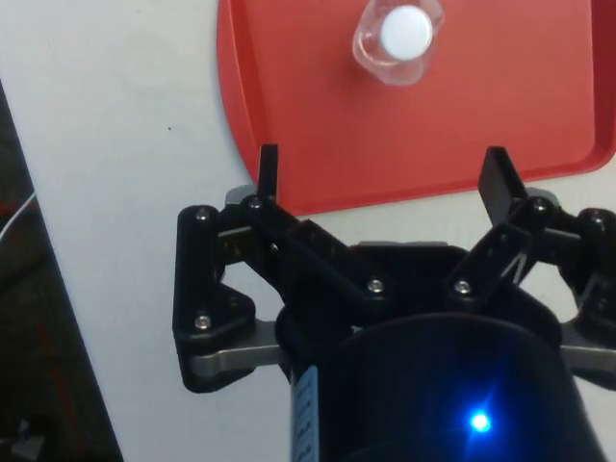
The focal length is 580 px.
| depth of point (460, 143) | 60.1 centimeters |
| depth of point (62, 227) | 65.9 centimeters |
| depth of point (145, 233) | 65.5 centimeters |
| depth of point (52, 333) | 169.7 centimeters |
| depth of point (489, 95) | 58.3 centimeters |
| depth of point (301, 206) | 63.2 centimeters |
